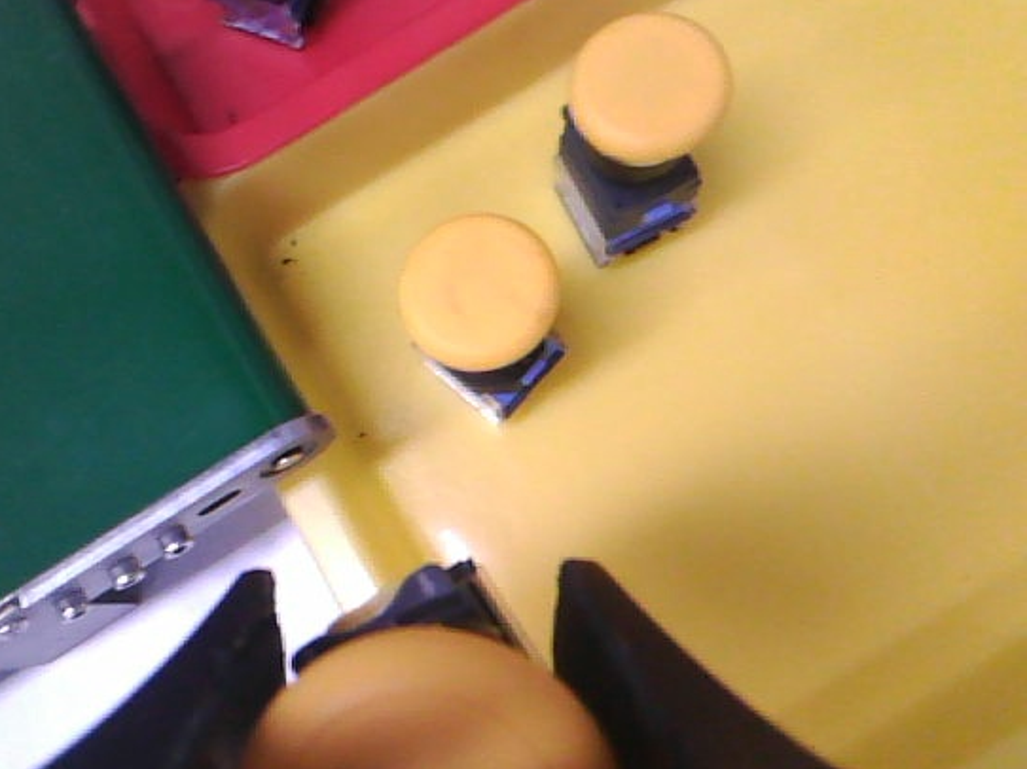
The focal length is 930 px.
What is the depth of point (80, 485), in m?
0.23
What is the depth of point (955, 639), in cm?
25.7
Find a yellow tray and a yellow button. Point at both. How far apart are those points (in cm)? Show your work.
Yellow tray: at (775, 429), depth ≈ 27.6 cm
Yellow button: at (650, 74), depth ≈ 22.2 cm
Difference across the image ≈ 10.0 cm
Depth difference = 27.6 − 22.2 = 5.4 cm
Distance = √(difference across the image² + depth difference²) = √(10.0² + 5.4²) = 11.4 cm
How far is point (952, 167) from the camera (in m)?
0.29
